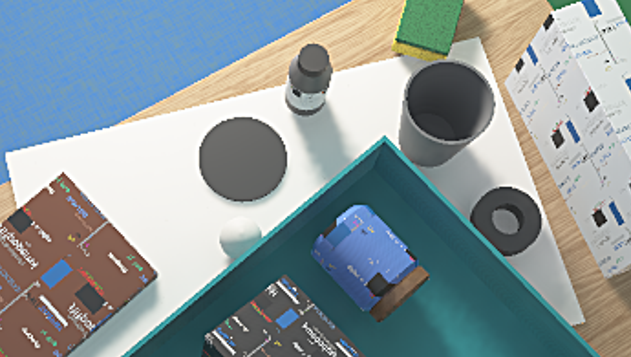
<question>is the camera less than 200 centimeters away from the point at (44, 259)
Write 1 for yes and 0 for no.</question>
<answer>1</answer>
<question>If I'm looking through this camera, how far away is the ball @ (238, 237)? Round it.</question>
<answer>96 centimeters</answer>
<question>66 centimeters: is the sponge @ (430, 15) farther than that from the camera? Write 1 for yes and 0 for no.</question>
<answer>1</answer>
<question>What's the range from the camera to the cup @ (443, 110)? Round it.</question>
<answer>106 centimeters</answer>
